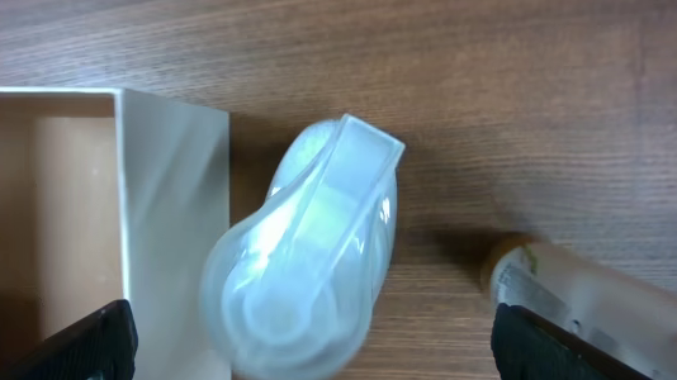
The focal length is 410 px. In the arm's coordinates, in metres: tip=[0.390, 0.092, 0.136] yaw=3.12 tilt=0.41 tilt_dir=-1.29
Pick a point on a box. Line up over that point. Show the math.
Box: at (76, 174)
Spot straight below the gripper: (357, 220)
Gap right in the picture ≈ -0.184 m
Gap up in the picture ≈ 0.024 m
Picture right, in the arm's axes = (cos(yaw), sin(yaw)) = (cos(3.12), sin(3.12)) = (-1.000, 0.022)
Picture up, in the arm's axes = (-sin(yaw), cos(yaw)) = (-0.022, -1.000)
Move = gap right × picture right + gap up × picture up = -0.184 × (-1.000, 0.022) + 0.024 × (-0.022, -1.000) = (0.183, -0.028) m
Target = tip + move = (0.390, 0.092) + (0.183, -0.028) = (0.573, 0.064) m
Distance to move = √(0.183² + (-0.028)²) = 0.185 m
Lined up before moving (within 0.02 m)? 0.185 ≥ 0.02, so no
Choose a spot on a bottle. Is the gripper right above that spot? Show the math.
Bottle: at (659, 341)
Spot straight below the gripper: (357, 220)
Gap right in the picture ≈ 0.085 m
Gap up in the picture ≈ -0.009 m
Picture right, in the arm's axes = (cos(yaw), sin(yaw)) = (cos(3.12), sin(3.12)) = (-1.000, 0.022)
Picture up, in the arm's axes = (-sin(yaw), cos(yaw)) = (-0.022, -1.000)
Move = gap right × picture right + gap up × picture up = 0.085 × (-1.000, 0.022) + (-0.009) × (-0.022, -1.000) = (-0.085, 0.011) m
Target = tip + move = (0.390, 0.092) + (-0.085, 0.011) = (0.305, 0.103) m
Distance to move = √((-0.085)² + 0.011²) = 0.086 m
Lined up (within 0.02 m)? 0.086 ≥ 0.02, so no
